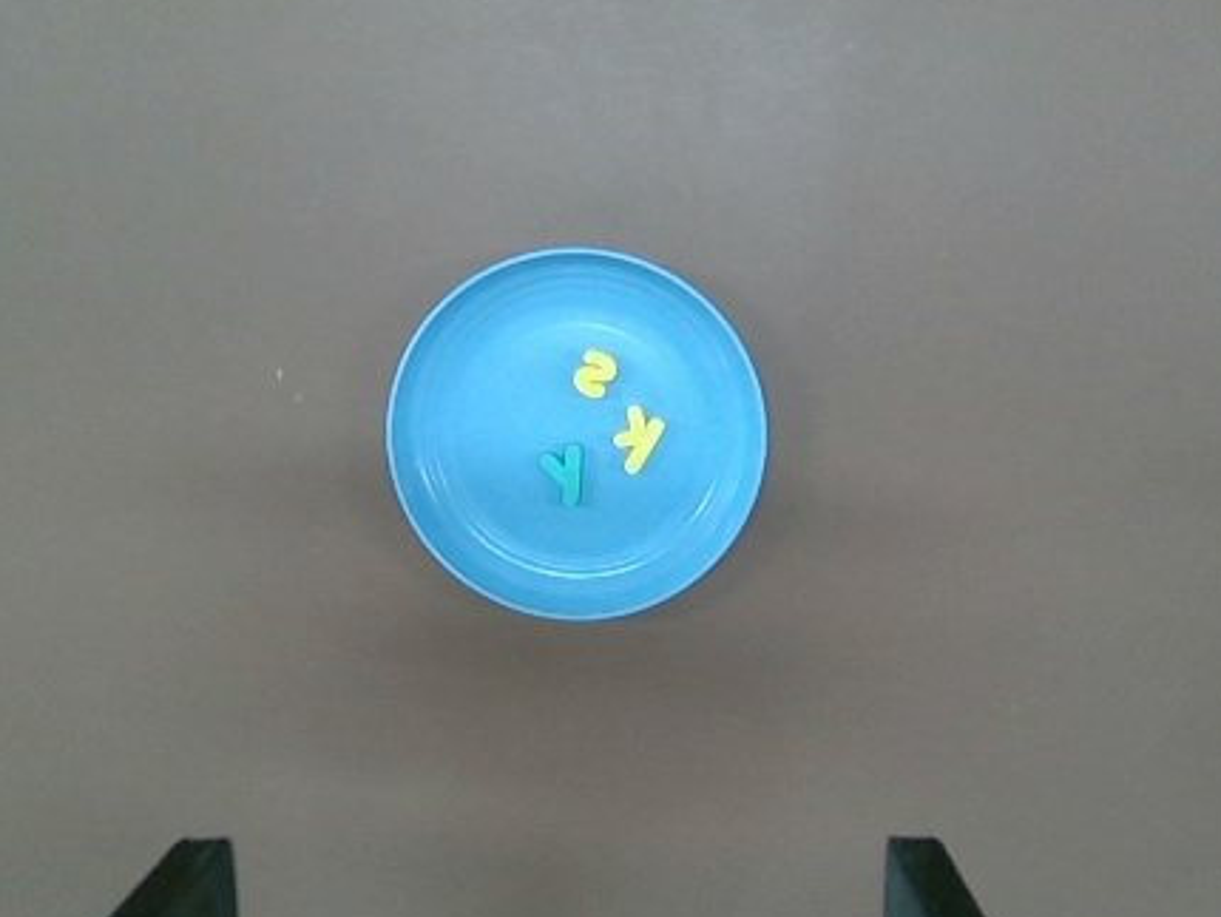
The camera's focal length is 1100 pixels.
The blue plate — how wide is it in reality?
19.8 cm
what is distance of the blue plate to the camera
59.3 cm
